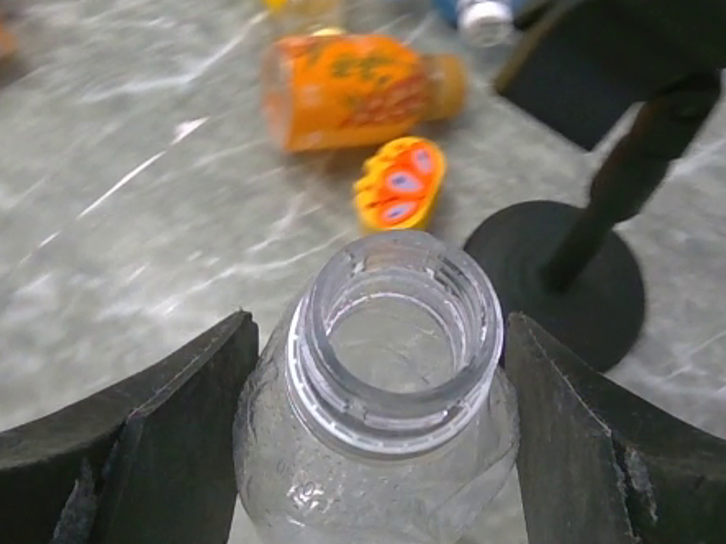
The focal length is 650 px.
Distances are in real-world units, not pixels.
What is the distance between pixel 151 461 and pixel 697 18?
0.521 ft

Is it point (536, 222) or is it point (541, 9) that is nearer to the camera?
point (541, 9)

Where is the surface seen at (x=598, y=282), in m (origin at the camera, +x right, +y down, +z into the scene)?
(0.131, 0.006, 0.351)

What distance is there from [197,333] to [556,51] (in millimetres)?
247

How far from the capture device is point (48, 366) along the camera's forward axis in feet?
1.153

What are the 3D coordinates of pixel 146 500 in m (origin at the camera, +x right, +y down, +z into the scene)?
(-0.028, 0.030, 0.086)

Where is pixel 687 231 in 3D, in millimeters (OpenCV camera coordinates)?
(200, -25, 384)

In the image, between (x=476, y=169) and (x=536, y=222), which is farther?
(x=476, y=169)

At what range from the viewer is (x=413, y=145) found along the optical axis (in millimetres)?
370

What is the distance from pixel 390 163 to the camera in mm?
366

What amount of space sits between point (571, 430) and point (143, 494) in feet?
0.185

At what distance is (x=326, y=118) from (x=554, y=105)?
6.78 inches

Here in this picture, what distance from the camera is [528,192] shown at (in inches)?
15.51

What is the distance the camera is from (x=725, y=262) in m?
0.375

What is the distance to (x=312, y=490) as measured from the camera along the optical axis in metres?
0.110

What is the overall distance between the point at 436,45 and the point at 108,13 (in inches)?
9.02

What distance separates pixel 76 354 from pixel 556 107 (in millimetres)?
280

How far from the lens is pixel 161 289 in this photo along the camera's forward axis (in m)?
0.369

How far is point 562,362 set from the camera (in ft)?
0.355

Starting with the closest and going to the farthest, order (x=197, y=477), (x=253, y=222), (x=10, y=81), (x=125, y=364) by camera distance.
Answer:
(x=197, y=477) → (x=125, y=364) → (x=253, y=222) → (x=10, y=81)

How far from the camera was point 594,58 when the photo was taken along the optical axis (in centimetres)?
18.6

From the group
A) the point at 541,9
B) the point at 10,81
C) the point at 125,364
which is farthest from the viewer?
the point at 10,81

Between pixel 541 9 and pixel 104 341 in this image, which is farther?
pixel 104 341
